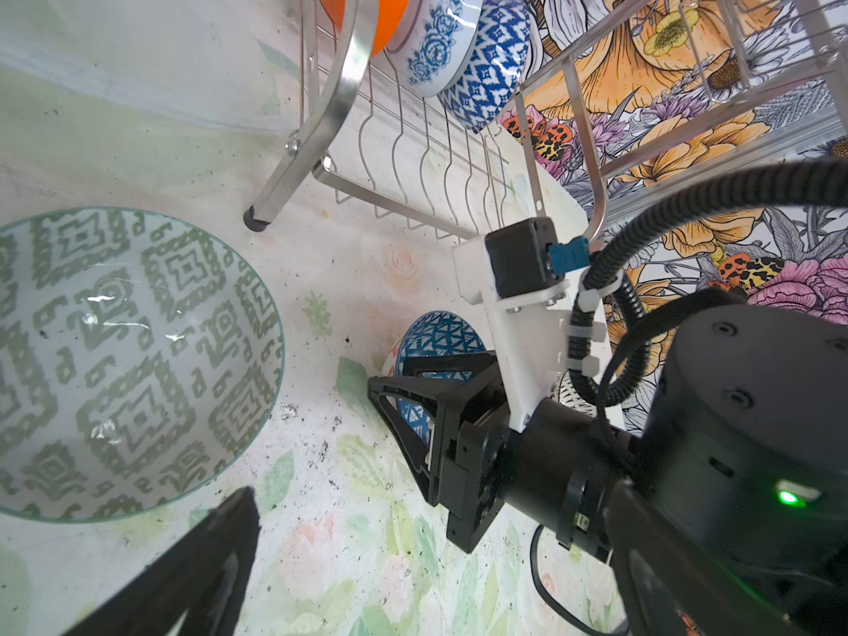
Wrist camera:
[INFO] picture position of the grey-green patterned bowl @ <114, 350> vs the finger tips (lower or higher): higher
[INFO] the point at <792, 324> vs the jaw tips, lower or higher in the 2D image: higher
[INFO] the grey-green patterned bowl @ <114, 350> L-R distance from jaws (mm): left 158
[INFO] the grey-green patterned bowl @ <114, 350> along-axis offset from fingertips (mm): 90
